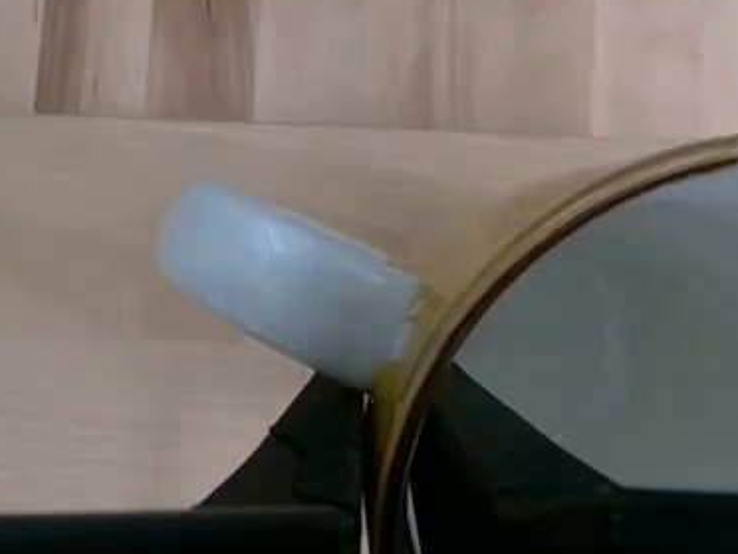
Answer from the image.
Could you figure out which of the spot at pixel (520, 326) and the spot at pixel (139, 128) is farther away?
the spot at pixel (139, 128)
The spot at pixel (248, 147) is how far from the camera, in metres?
0.207 m
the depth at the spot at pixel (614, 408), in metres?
0.124 m
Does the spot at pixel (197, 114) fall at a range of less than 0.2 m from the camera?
no
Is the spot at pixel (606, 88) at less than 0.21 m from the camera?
no
